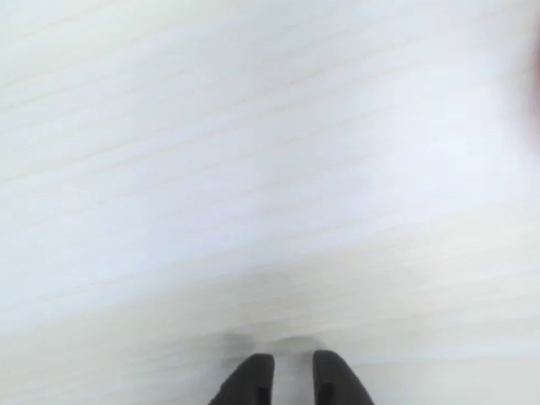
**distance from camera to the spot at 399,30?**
It's about 0.134 m away.

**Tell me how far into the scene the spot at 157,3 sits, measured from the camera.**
About 0.142 m.

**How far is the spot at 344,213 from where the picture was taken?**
Its depth is about 0.131 m.

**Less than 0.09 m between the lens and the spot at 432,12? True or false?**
False

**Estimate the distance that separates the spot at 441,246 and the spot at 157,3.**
I get 0.129 m.

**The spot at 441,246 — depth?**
Roughly 0.127 m from the viewpoint.

